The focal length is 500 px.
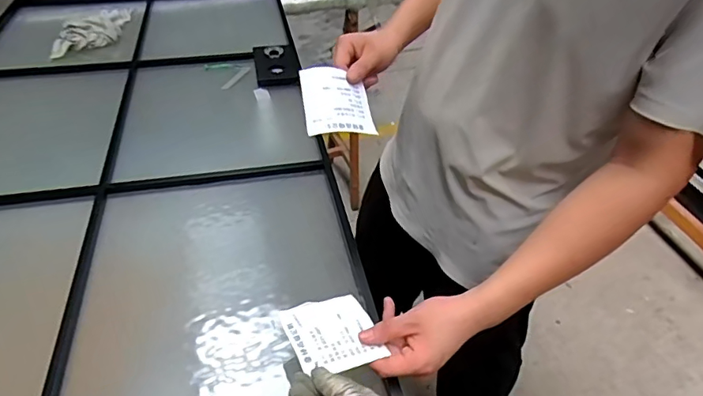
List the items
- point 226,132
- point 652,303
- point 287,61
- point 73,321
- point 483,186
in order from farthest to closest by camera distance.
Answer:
point 652,303 → point 287,61 → point 226,132 → point 483,186 → point 73,321

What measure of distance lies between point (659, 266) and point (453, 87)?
1769mm

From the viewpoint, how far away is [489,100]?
686mm

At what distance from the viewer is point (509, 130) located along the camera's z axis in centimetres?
68.6

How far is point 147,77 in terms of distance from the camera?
44.77 inches

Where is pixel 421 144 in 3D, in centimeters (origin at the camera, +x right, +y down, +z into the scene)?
(11.2, -8.6, 80.4)

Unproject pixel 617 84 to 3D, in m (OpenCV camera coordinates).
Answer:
(0.299, -0.128, 0.568)

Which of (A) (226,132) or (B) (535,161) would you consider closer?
(B) (535,161)

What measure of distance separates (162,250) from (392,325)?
1.244 feet

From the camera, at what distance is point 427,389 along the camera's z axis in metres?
1.572

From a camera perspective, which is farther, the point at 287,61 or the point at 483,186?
the point at 287,61

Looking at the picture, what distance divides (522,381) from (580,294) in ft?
1.631

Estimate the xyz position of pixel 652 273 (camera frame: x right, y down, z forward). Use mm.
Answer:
(1202, 303, 2005)

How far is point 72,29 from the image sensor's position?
4.229 feet

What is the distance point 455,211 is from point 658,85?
1.157ft

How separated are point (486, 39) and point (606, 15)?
159mm

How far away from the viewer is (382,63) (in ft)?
2.441

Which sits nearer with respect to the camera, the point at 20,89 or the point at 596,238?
the point at 596,238

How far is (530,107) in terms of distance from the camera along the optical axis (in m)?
0.651

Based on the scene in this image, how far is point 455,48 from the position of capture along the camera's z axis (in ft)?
2.303

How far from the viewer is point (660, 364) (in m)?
1.644

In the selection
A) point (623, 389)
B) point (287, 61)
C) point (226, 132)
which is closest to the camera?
point (226, 132)

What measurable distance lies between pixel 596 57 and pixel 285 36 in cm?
92.0
